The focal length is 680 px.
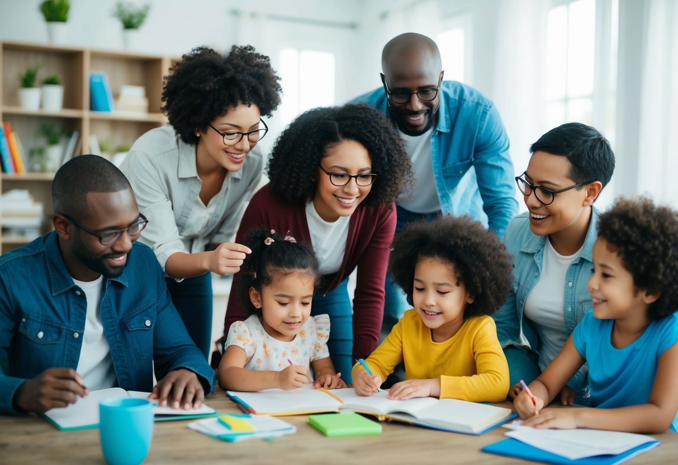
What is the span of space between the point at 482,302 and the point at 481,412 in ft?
1.33

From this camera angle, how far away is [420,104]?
228 centimetres

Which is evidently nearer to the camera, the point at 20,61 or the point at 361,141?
the point at 361,141

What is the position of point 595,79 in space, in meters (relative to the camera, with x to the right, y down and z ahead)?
(1.49, -0.89, 3.95)

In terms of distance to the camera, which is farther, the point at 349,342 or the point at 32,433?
the point at 349,342

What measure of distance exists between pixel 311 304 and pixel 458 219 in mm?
509

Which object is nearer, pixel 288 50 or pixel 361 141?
pixel 361 141

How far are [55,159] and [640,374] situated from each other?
181 inches

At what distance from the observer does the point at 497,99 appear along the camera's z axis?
4668 millimetres

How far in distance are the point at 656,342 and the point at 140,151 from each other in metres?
1.58

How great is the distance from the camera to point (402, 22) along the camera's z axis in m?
6.01

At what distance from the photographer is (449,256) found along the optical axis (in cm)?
180

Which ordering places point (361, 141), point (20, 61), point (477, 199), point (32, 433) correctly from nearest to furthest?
point (32, 433)
point (361, 141)
point (477, 199)
point (20, 61)

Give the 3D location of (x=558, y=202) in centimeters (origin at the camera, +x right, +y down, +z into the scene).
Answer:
(60, -8, 185)

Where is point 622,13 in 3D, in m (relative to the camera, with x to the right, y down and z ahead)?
(1.55, -1.20, 3.71)

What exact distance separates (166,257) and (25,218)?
11.0 feet

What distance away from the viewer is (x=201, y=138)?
220 cm

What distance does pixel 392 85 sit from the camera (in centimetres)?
228

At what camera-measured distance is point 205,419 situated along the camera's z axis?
1357 millimetres

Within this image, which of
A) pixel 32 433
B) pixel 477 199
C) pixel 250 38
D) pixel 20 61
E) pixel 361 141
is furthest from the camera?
pixel 250 38

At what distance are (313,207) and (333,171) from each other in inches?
7.0

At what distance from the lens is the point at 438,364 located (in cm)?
177

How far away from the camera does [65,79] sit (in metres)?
5.25
